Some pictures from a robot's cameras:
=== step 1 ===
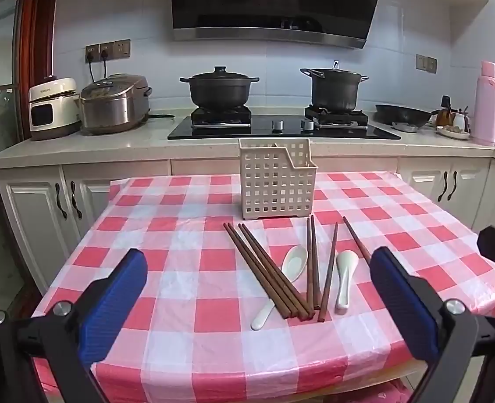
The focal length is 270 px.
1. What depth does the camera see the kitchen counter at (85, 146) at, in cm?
74.7
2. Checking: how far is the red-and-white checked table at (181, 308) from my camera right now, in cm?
32.9
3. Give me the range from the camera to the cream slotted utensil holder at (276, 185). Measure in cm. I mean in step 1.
51.3
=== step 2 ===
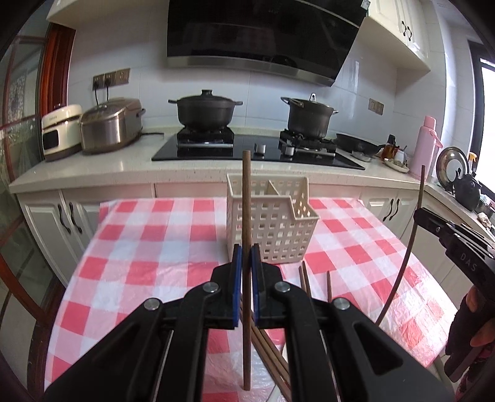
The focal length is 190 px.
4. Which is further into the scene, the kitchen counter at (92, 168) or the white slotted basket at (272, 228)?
kitchen counter
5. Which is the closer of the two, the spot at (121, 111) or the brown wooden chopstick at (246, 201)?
brown wooden chopstick at (246, 201)
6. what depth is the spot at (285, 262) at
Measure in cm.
34.2
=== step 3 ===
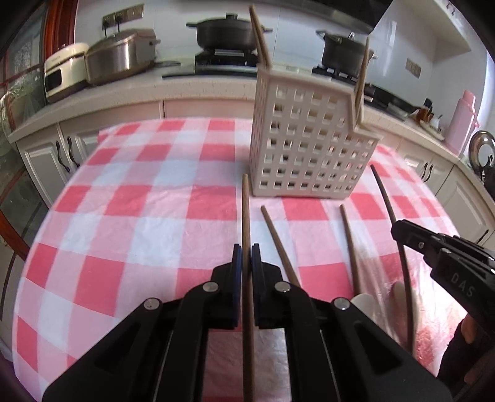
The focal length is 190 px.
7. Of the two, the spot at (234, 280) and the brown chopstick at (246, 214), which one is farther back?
brown chopstick at (246, 214)
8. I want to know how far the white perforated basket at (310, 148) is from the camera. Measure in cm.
18.8
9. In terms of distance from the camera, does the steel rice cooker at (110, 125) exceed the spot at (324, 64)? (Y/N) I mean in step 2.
N
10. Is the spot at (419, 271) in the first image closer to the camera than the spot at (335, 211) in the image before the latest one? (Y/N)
Y
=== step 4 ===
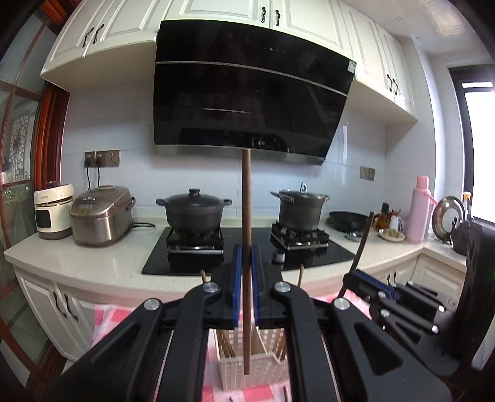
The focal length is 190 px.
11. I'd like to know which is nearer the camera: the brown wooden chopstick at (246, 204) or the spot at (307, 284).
brown wooden chopstick at (246, 204)
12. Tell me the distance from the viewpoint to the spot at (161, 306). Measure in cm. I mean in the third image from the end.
6.1
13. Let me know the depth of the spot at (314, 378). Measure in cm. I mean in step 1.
25.1
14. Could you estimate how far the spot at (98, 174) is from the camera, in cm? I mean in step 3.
24.3
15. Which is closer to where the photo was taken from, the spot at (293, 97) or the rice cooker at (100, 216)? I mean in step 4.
rice cooker at (100, 216)
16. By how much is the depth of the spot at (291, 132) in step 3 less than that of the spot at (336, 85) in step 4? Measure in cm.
54.3
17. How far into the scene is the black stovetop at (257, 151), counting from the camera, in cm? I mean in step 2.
61.7
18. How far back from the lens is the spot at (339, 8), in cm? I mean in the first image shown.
91.4
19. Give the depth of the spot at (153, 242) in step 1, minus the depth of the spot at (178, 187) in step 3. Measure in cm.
22.9
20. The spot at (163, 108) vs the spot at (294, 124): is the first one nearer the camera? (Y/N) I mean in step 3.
N
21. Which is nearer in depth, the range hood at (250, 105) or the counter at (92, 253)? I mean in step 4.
counter
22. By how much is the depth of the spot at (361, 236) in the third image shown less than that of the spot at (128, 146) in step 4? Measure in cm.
65.8
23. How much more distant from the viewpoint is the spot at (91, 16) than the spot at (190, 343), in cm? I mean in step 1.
69.0
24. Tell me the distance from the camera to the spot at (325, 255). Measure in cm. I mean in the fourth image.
69.9
